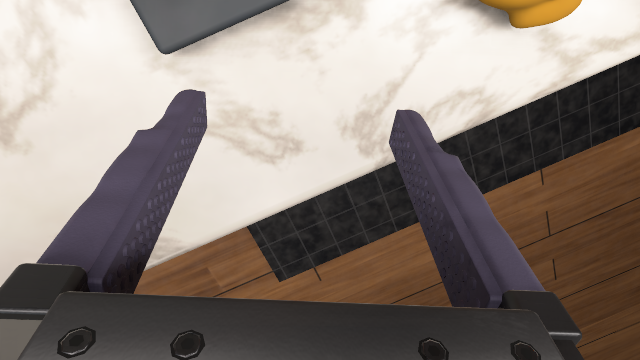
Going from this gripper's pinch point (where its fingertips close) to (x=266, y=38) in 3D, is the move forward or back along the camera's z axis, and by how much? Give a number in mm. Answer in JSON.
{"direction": "forward", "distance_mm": 96}

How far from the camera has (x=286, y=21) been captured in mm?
259

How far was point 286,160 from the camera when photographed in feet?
0.987

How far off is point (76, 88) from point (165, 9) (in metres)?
0.087

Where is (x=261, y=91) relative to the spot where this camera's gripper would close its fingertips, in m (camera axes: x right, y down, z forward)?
(-0.034, -0.037, 0.110)

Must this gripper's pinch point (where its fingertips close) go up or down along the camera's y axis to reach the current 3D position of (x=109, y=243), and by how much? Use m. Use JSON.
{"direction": "down", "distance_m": 0.041}

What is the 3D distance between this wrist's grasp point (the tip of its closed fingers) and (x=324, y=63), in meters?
0.123

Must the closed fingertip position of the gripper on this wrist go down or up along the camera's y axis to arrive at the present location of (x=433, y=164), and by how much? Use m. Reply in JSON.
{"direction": "down", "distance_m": 0.022}

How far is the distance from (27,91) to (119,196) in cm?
22.1

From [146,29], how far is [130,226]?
0.611 feet

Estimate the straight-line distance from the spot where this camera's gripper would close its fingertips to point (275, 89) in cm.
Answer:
12.0

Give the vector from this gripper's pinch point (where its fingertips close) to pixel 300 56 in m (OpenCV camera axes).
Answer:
(-0.006, -0.061, 0.104)

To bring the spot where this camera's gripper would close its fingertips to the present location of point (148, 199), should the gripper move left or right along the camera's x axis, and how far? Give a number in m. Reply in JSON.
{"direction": "left", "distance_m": 0.036}

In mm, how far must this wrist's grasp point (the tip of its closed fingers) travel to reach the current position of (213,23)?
112

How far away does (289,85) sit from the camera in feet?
0.909

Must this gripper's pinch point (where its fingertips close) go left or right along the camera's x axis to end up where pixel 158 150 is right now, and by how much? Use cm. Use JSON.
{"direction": "left", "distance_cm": 4.1}

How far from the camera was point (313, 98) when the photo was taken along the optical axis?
11.18 inches

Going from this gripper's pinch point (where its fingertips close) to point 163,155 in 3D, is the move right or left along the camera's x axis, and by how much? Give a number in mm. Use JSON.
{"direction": "left", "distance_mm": 39}

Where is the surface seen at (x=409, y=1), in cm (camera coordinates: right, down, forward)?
(6.3, -12.5, 26.7)

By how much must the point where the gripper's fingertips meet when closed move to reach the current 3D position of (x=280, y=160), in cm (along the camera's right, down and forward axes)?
(-2.3, 1.2, 13.4)
